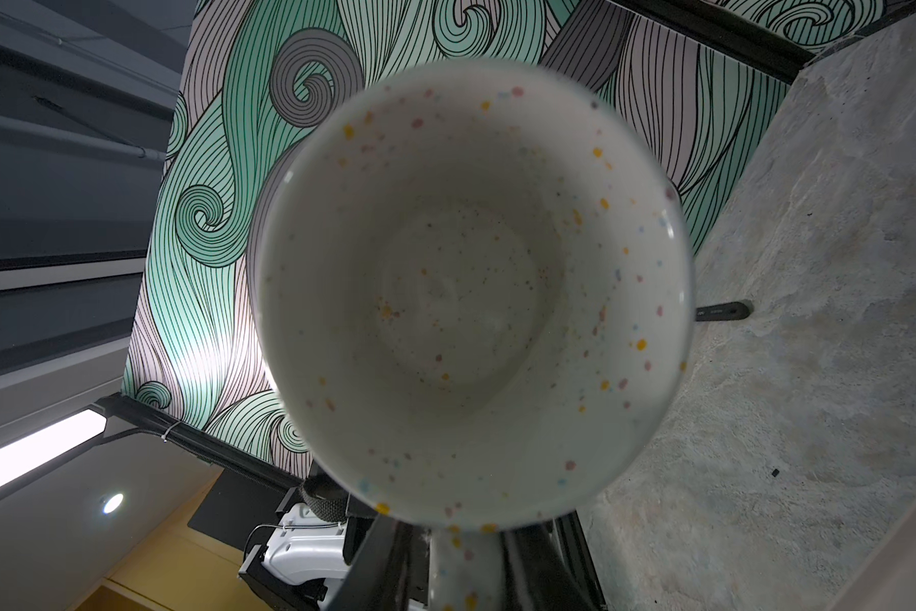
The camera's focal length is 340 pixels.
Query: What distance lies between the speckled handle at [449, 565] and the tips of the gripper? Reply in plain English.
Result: The speckled handle at [449, 565] sits 17 millimeters from the gripper's fingertips.
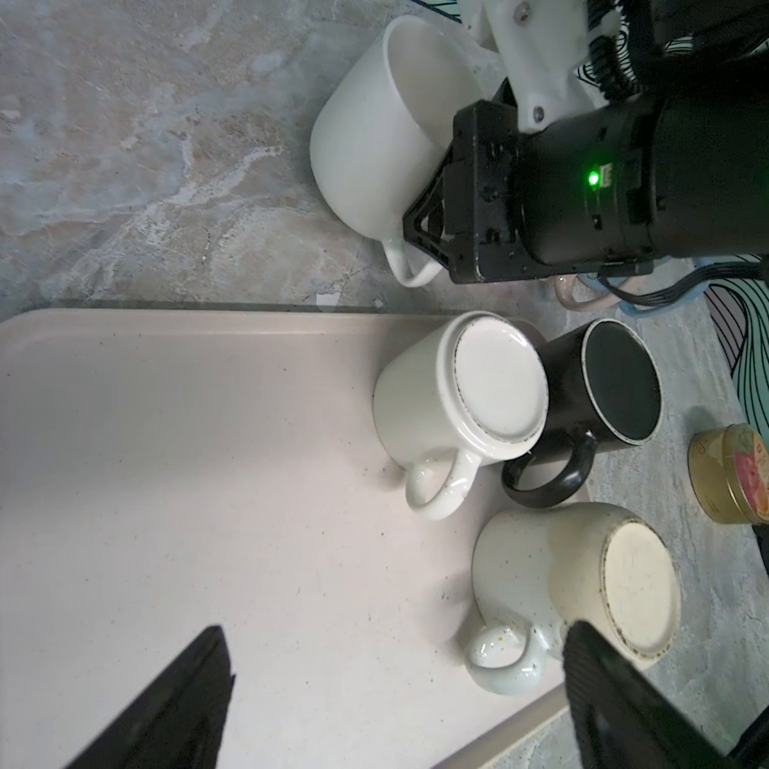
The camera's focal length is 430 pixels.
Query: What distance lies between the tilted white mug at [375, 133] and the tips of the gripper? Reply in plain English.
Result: The tilted white mug at [375, 133] sits 236 millimeters from the gripper's fingertips.
